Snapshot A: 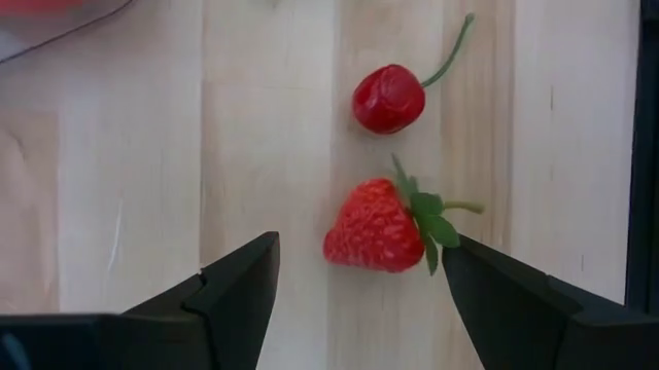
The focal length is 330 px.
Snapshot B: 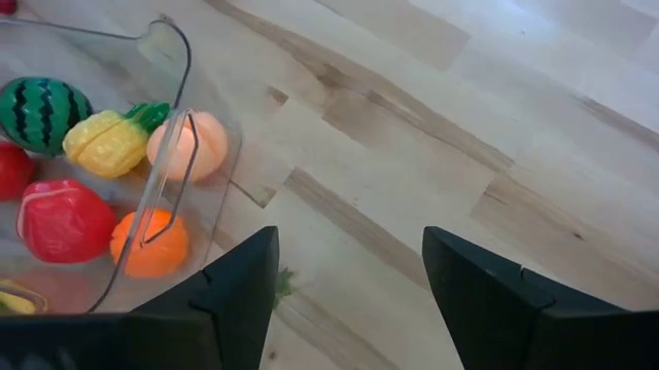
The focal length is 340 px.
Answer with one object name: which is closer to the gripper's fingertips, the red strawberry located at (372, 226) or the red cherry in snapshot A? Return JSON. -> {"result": "red strawberry"}
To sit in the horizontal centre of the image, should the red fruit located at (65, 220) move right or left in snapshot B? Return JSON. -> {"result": "right"}
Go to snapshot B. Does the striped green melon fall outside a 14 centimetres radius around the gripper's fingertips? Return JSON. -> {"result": true}
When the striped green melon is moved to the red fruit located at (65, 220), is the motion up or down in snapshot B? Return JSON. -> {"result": "down"}
